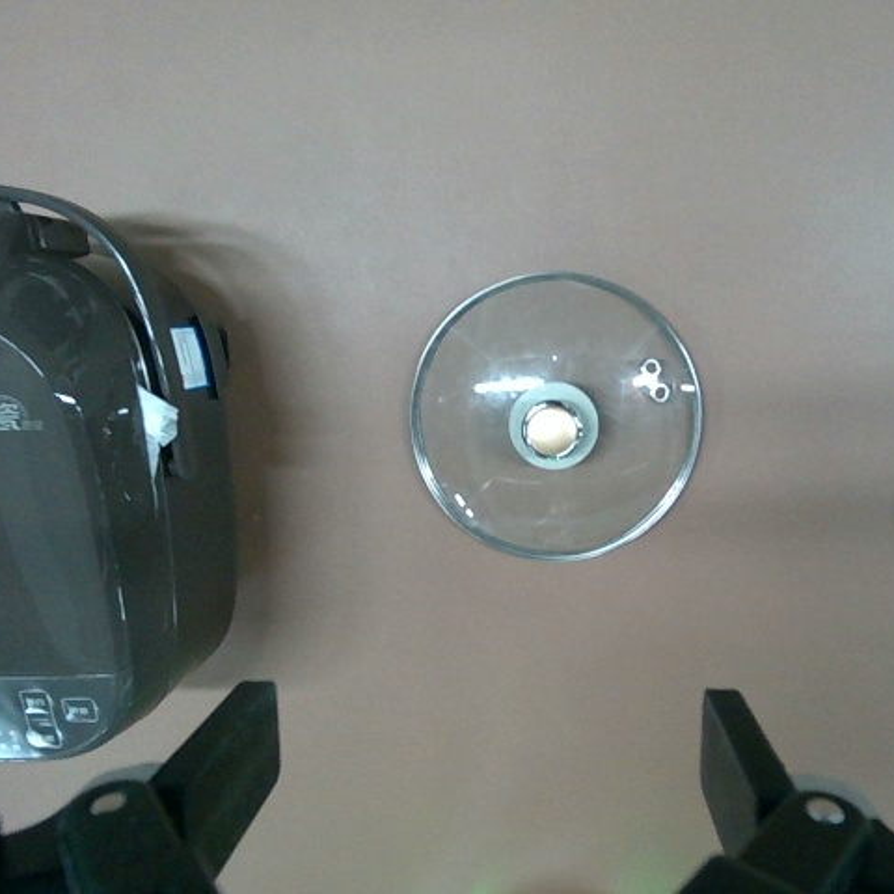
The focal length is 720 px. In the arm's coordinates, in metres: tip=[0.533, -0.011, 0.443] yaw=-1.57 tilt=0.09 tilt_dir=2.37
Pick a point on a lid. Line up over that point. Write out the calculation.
Lid: at (557, 399)
Spot straight below the gripper: (556, 457)
Gap right in the image ~ 0.001 m
Gap up in the image ~ 0.043 m
Image right, in the arm's axes = (cos(yaw), sin(yaw)) = (cos(-1.57), sin(-1.57)) = (0.001, -1.000)
Image up, in the arm's axes = (-sin(yaw), cos(yaw)) = (1.000, 0.001)
Move = gap right * image right + gap up * image up = 0.001 * (0.001, -1.000) + 0.043 * (1.000, 0.001) = (0.043, -0.001) m
Target = tip + move = (0.533, -0.011) + (0.043, -0.001) = (0.576, -0.012) m
Length of the move = sqrt(0.043**2 + (-0.001)**2) = 0.043 m
Lined up to begin with (within 0.02 m)? 0.043 >= 0.02, so no
